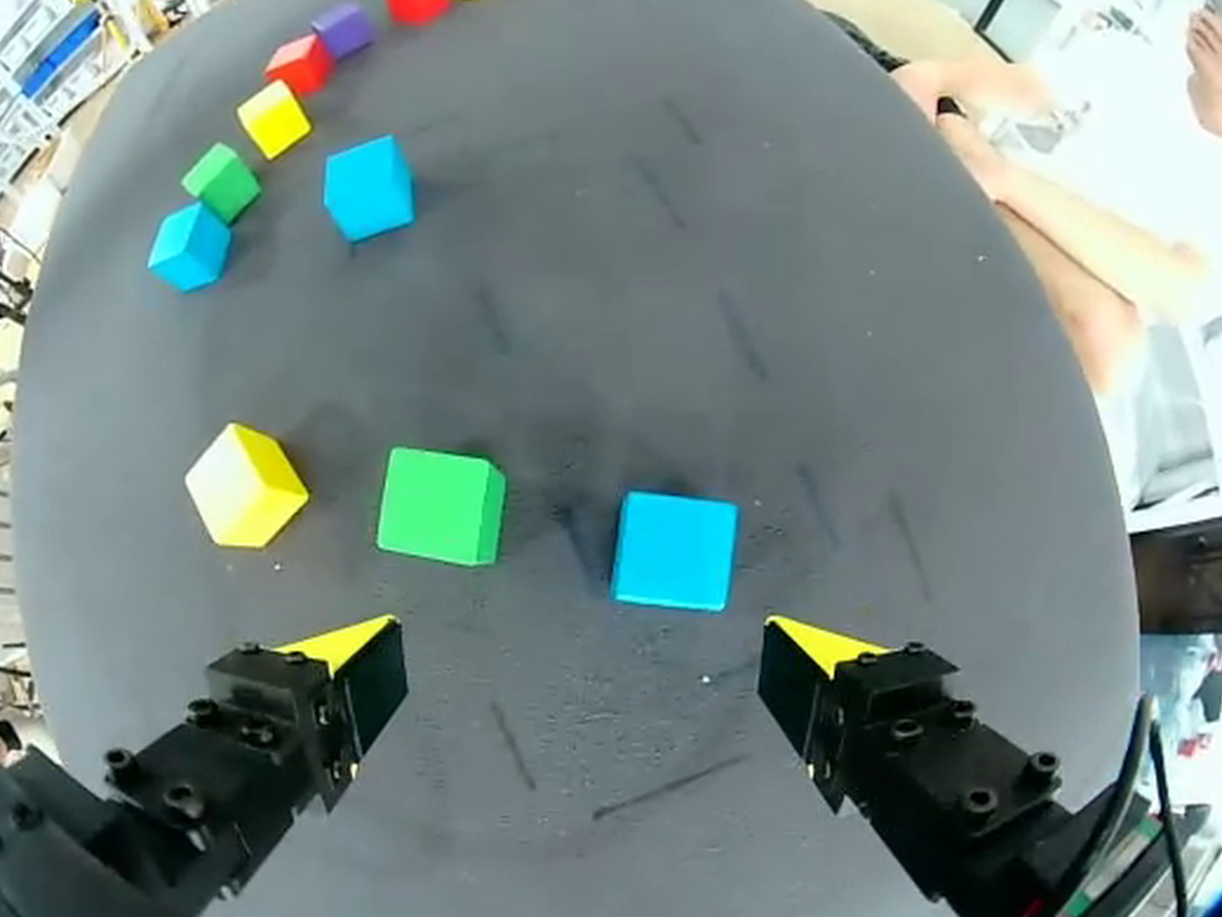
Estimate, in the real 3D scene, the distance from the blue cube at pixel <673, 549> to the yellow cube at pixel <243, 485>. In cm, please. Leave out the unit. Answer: 13.5
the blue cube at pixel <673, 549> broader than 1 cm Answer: yep
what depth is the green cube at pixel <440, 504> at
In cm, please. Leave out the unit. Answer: 13.1
